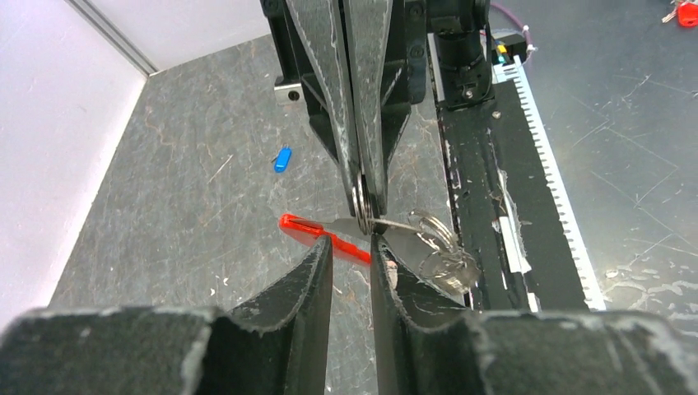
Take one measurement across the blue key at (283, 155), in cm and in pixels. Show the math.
Actual span ≈ 4.7 cm
Edges: (278, 172), (287, 147)
Span in pixels = √((287 - 278)² + (172 - 147)²) = 27 px
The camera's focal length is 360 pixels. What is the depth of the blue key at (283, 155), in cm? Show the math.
Depth = focal length × actual span / span in pixels = 360 × 4.7 / 27 = 62.7 cm
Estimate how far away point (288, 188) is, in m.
0.56
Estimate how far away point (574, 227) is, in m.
0.39
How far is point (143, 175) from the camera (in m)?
0.71
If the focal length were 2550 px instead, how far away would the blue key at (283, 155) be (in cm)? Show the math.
Depth = focal length × actual span / span in pixels = 2550 × 4.7 / 27 = 443.9 cm
